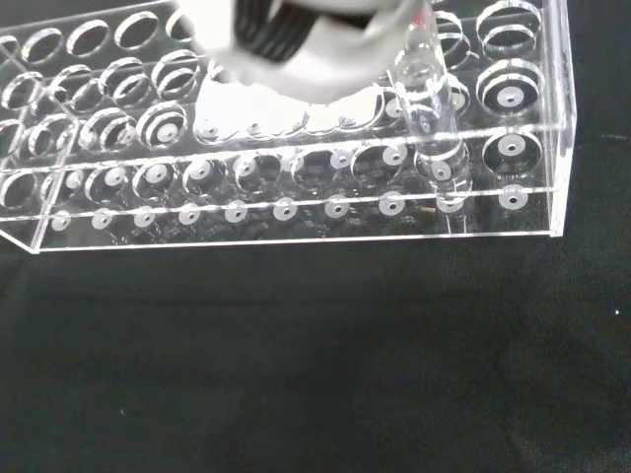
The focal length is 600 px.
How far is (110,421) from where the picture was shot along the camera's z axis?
9.58 inches

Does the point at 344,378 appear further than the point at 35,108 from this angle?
No

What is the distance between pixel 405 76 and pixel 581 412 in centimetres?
12.2

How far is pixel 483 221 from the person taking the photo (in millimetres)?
238

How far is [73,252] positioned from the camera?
291 millimetres

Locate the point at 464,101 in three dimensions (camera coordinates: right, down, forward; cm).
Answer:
(5.0, -4.7, 20.6)

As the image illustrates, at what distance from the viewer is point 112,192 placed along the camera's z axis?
27.3 cm

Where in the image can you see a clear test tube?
[431,129]

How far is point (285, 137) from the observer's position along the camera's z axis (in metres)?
0.228

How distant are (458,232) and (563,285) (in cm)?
4.3

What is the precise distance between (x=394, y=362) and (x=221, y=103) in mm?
118

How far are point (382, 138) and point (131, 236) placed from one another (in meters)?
0.134

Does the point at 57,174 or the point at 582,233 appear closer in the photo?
the point at 582,233

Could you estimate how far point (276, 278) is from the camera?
0.252m

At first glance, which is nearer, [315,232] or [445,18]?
[445,18]

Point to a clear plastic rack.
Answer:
(297, 211)

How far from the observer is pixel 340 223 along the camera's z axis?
0.838ft

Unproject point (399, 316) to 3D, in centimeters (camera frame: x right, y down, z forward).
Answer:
(3.1, 3.0, 22.9)

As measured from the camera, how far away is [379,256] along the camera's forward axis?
0.798 feet
